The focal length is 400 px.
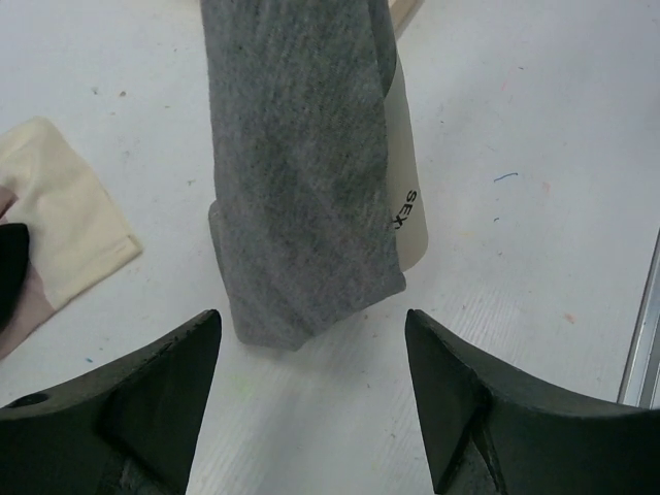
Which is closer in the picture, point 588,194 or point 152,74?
point 588,194

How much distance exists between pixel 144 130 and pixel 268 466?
0.984 feet

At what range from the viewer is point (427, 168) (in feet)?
1.166

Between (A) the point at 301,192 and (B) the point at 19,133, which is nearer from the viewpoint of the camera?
(A) the point at 301,192

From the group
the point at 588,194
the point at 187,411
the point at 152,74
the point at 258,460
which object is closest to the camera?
the point at 187,411

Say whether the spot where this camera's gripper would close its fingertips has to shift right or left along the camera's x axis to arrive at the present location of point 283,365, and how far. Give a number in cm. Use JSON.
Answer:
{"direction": "left", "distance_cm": 3.0}

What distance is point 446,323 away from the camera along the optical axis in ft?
0.999

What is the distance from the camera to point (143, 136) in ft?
1.181

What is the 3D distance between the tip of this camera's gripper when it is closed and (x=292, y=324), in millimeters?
64

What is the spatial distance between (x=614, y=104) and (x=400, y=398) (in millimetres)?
354

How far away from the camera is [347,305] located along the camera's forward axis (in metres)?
0.176

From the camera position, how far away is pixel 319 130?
120mm

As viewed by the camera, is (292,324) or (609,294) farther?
(609,294)

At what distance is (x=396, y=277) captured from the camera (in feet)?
0.506

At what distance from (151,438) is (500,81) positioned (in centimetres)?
42.6

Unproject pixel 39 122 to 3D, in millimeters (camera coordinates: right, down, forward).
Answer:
(-271, -117, 362)

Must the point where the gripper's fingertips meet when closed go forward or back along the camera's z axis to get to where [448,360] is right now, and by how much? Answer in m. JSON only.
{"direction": "back", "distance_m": 0.049}

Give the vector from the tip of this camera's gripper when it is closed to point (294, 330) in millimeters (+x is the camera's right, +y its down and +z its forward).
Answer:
(-14, 18, 66)

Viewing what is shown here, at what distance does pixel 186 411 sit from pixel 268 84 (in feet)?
0.312

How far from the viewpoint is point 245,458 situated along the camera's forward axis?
0.267 m

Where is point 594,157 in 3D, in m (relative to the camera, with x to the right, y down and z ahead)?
(0.237, -0.086, 0.366)

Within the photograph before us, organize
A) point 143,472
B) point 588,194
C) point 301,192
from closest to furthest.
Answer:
1. point 143,472
2. point 301,192
3. point 588,194

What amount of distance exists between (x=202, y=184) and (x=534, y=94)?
32.9 centimetres

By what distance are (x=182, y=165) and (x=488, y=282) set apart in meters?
0.276

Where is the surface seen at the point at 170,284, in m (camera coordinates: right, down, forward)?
(-0.128, 0.026, 0.309)

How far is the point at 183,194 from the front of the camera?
0.338m

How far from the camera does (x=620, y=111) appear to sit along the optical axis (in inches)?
15.26
